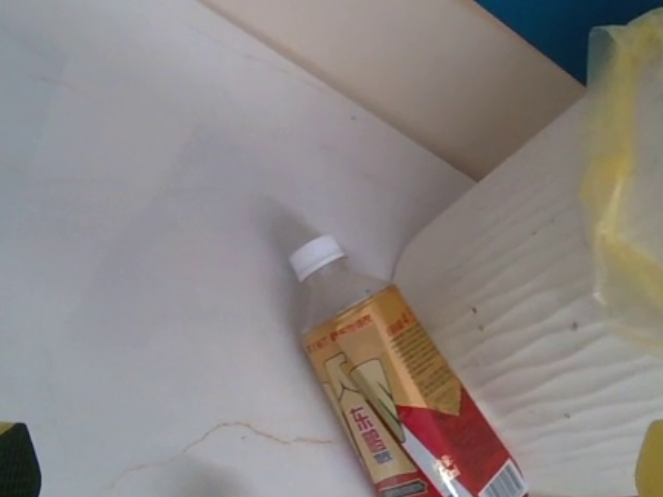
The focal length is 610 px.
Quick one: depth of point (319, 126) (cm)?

Point (319, 126) sits about 46.4 centimetres away.

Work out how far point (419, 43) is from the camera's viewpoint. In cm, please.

45.7 centimetres from the camera.

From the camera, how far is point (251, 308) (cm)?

I'd estimate 35.8 centimetres.

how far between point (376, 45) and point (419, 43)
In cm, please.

Best guess: 3.3 centimetres.

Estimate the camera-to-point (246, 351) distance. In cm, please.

The camera is 34.3 centimetres from point (246, 351).

